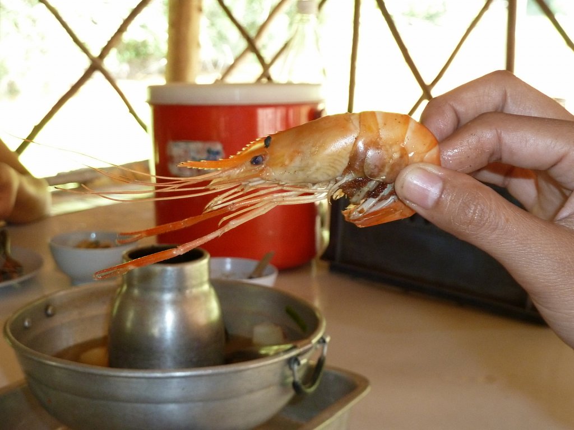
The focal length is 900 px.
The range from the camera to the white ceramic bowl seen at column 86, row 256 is 116 centimetres.
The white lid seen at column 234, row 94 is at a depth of 118 centimetres.
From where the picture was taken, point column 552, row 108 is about 98 centimetres away.
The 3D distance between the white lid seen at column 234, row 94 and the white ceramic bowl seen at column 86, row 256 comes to 29 centimetres.
